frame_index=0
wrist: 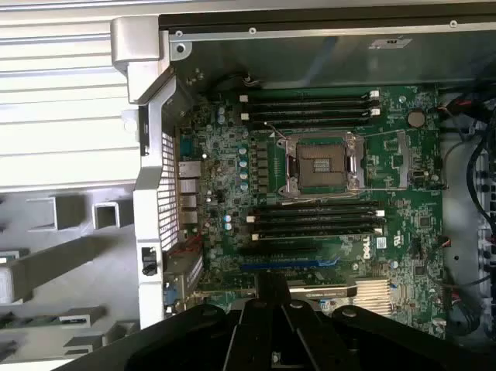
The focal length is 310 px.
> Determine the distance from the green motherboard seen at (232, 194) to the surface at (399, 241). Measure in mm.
around 206 mm
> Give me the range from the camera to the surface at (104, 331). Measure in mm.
around 373 mm
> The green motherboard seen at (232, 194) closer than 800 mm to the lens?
yes
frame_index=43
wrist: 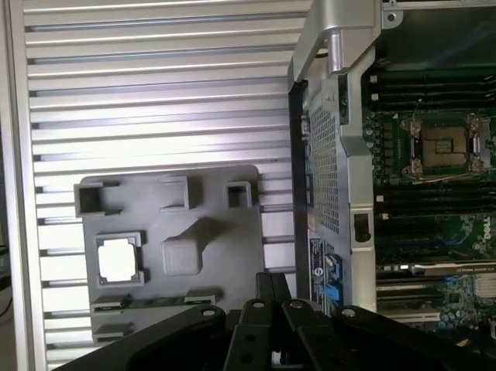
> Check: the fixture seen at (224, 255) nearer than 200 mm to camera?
no
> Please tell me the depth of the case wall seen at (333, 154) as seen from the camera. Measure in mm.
around 241 mm
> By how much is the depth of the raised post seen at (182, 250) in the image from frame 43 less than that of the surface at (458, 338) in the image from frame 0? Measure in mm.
131 mm
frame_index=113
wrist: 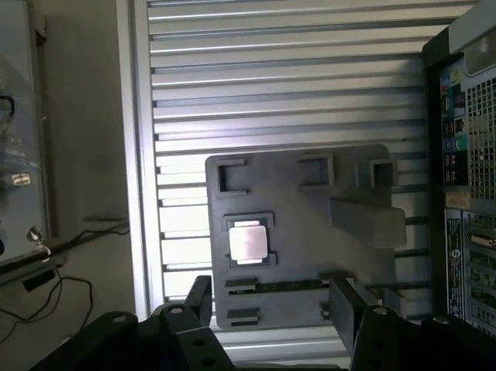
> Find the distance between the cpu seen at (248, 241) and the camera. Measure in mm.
around 344 mm
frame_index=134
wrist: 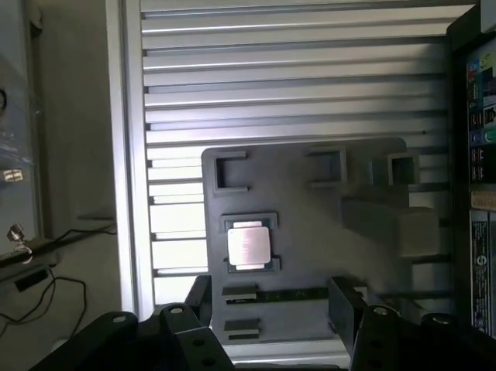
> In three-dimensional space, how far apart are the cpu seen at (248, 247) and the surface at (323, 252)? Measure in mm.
around 81 mm
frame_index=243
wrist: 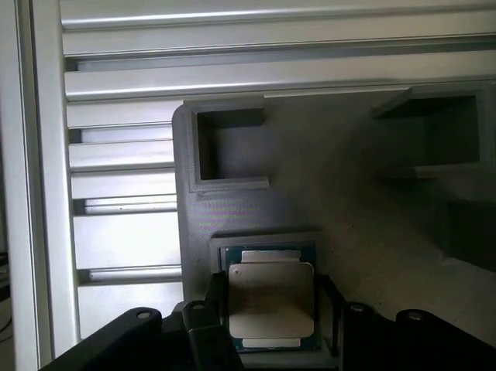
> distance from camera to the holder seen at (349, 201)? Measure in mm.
around 161 mm
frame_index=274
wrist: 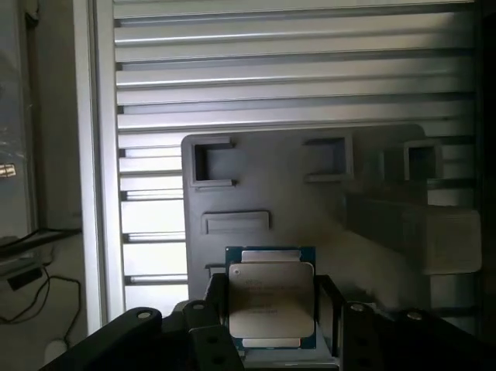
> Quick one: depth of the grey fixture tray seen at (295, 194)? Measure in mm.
around 270 mm
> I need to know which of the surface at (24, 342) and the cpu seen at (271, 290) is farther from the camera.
the surface at (24, 342)
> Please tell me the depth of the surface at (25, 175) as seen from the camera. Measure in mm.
around 995 mm
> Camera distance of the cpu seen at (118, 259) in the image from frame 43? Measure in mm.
around 356 mm
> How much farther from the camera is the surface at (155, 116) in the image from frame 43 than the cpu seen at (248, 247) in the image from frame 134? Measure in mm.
69 mm
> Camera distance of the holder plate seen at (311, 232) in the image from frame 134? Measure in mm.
around 321 mm
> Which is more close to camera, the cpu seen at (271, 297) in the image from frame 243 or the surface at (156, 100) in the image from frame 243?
the cpu seen at (271, 297) in the image from frame 243
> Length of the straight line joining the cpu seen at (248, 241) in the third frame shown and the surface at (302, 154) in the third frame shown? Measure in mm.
around 119 mm
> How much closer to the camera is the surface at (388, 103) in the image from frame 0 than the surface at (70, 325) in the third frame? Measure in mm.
845 mm
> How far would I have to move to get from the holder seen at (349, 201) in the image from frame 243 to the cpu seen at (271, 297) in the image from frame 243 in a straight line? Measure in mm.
around 65 mm
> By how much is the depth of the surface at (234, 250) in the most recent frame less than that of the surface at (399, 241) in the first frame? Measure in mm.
213 mm
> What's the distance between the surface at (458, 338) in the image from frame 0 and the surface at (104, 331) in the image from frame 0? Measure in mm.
around 431 mm
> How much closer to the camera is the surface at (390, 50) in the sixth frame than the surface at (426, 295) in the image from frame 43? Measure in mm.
88 mm
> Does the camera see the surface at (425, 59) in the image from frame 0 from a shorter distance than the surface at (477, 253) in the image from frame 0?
yes
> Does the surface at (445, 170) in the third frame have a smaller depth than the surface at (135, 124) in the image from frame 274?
no
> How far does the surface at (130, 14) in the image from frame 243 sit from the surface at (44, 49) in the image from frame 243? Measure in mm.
around 52 mm
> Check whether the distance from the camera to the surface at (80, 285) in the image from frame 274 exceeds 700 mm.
yes
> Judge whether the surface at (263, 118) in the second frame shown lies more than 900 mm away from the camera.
no
